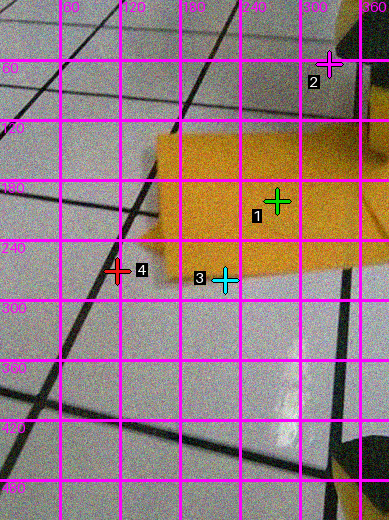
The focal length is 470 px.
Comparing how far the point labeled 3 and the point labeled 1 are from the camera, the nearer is the point labeled 3.
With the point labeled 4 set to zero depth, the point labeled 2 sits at 0.11 m.
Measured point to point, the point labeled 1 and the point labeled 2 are 0.15 m apart.
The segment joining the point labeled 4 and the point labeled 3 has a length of 0.05 m.
